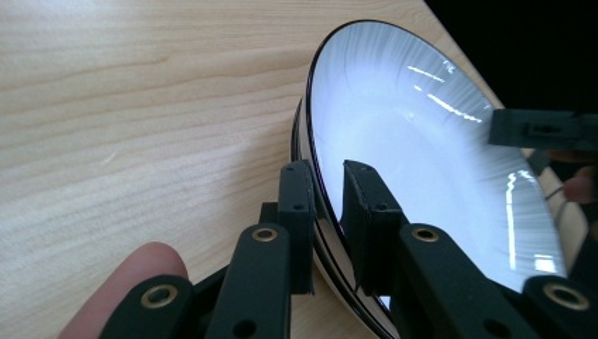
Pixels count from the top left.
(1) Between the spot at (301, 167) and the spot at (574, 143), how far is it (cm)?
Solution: 17.9 centimetres.
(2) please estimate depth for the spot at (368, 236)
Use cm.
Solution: 7.6 centimetres.
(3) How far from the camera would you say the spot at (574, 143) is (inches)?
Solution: 6.9 inches.
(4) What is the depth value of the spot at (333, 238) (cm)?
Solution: 9.3 centimetres.
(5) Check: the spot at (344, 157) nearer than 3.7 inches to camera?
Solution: No.
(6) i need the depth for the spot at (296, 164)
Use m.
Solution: 0.100 metres.
